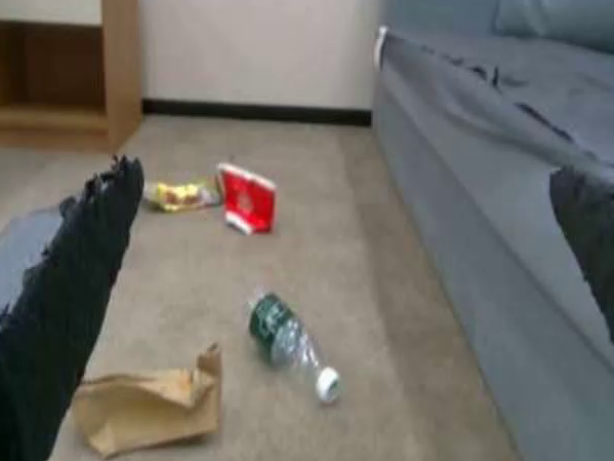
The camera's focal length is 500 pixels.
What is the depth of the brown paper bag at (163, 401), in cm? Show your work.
Physical size ≈ 16.8 cm
Edges: (78, 426), (220, 386)
Size in pixels = sqrt((220 - 78)^2 + (426 - 386)^2) = 148 px
Distance = focal length * physical size / size in pixels = 500 * 16.8 / 148 = 56.8 cm
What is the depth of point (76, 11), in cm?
136.0
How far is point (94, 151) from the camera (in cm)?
145.2
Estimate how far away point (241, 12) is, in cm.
176.1
